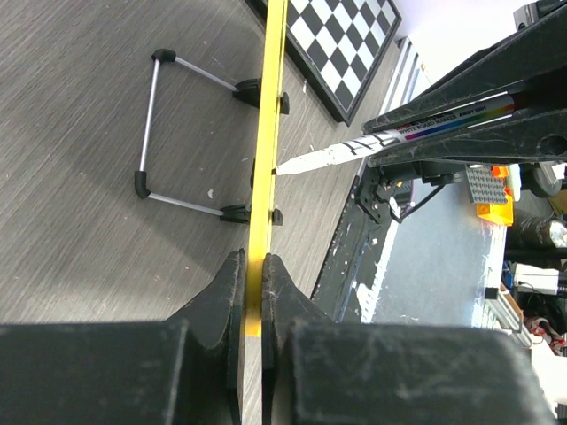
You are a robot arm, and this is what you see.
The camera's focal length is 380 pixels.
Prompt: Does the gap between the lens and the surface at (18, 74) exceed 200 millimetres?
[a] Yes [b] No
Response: a

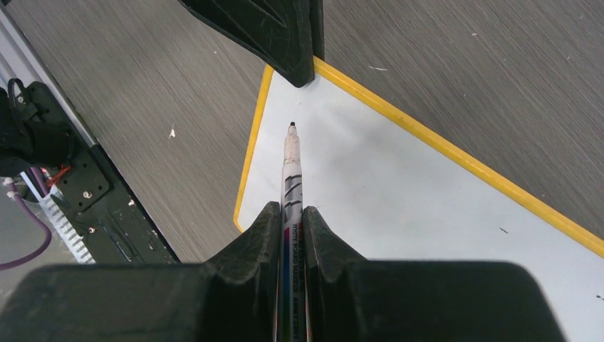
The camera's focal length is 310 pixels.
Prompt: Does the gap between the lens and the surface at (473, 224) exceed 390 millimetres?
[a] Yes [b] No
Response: b

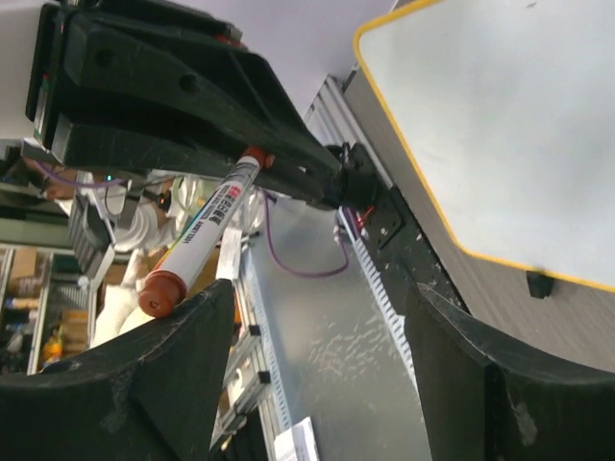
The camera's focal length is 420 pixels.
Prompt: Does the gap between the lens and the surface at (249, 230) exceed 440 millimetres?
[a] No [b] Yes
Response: b

